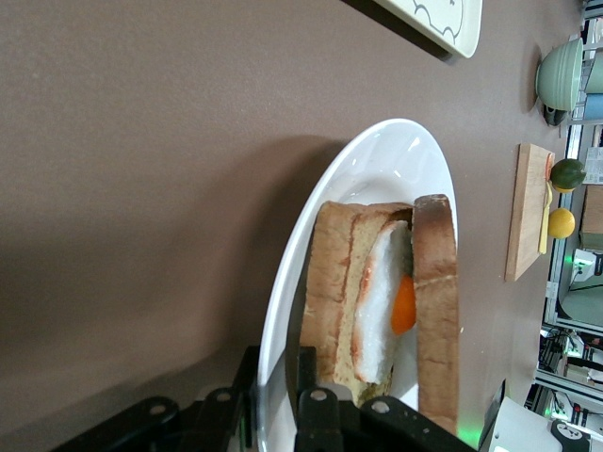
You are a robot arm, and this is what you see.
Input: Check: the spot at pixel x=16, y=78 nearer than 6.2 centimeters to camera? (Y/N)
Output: N.
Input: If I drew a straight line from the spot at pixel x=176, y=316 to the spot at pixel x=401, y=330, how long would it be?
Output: The real-world distance between the spot at pixel x=176, y=316 and the spot at pixel x=401, y=330 is approximately 10.4 centimeters.
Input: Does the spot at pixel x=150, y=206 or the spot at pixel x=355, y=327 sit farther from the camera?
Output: Comparing how far the spot at pixel x=150, y=206 and the spot at pixel x=355, y=327 are from the camera, the farther is the spot at pixel x=355, y=327.
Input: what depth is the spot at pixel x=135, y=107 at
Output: From the viewpoint of this photo, the spot at pixel x=135, y=107 is 11.7 centimeters away.
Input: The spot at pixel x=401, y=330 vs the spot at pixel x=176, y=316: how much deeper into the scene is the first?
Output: The spot at pixel x=401, y=330 sits deeper in the scene than the spot at pixel x=176, y=316, by 3.9 centimeters.
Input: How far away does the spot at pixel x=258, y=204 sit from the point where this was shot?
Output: The estimated depth of the spot at pixel x=258, y=204 from the camera is 16.1 centimeters.
